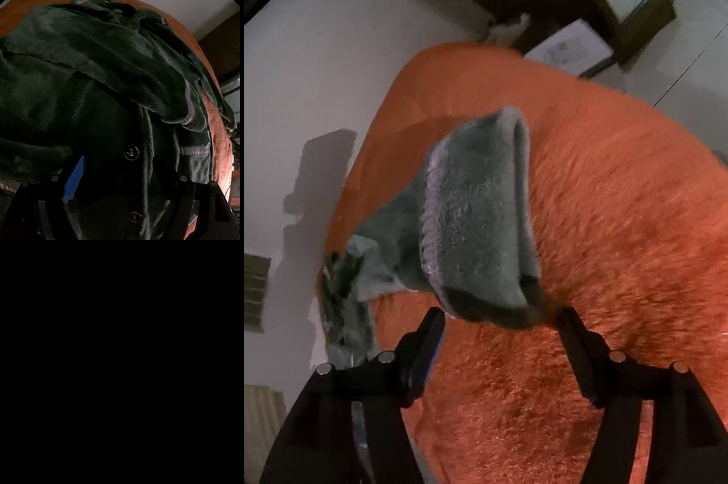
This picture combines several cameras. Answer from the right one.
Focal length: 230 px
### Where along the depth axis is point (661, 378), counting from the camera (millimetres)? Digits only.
53

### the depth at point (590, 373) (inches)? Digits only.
2.7

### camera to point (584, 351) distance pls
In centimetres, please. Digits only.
7.8

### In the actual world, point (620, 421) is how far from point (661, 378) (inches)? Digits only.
1.1

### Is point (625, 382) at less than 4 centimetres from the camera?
No

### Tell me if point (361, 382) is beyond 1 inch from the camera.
Yes

